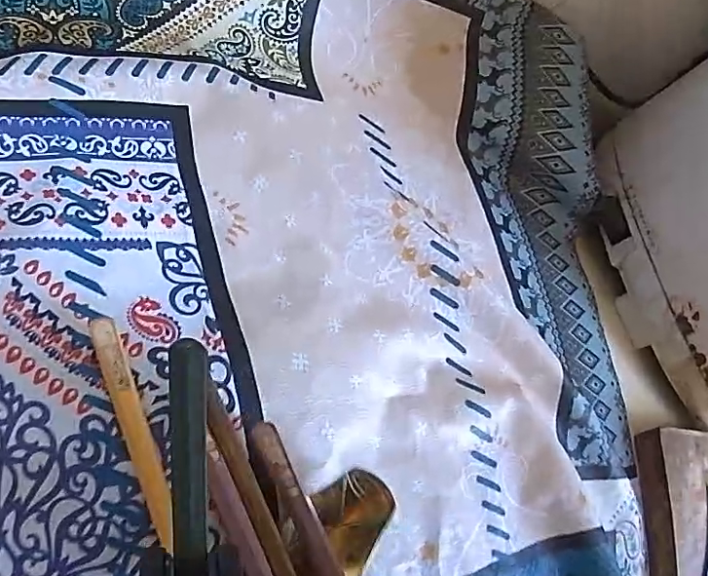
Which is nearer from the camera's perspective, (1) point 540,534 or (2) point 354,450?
(2) point 354,450

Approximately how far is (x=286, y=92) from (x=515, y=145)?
0.441 ft

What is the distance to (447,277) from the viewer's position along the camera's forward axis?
254 mm

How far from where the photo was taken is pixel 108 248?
177mm

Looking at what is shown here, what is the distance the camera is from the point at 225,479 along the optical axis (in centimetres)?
15.8

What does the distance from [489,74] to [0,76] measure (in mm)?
244

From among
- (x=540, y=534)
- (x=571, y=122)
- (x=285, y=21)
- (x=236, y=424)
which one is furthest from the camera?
(x=571, y=122)

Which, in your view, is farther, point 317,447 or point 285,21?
point 285,21

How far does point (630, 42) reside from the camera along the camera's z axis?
0.365m

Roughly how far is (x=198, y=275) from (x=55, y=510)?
8.8 centimetres

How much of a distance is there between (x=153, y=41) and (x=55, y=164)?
84 mm

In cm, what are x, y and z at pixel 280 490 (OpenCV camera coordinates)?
(-2.0, 5.7, 16.3)

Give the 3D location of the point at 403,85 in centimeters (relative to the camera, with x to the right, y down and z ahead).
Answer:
(3.1, -10.8, 30.9)

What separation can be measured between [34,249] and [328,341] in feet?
0.334

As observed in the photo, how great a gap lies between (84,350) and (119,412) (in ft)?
0.073

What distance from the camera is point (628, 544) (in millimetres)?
275

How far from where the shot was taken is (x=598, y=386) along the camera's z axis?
1.031ft

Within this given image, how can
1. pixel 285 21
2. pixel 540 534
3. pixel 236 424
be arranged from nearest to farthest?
pixel 236 424, pixel 540 534, pixel 285 21

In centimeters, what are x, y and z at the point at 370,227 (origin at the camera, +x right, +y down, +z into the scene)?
(0.7, -2.5, 24.5)

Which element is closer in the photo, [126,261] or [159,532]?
[159,532]

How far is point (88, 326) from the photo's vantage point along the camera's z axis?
163 mm

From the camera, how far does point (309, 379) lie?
0.195 metres

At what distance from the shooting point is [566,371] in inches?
10.75
